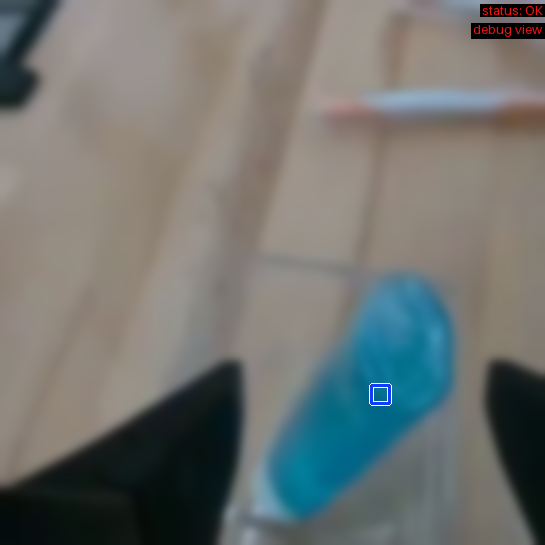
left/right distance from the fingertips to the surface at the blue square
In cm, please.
Right: 0.3 centimeters.
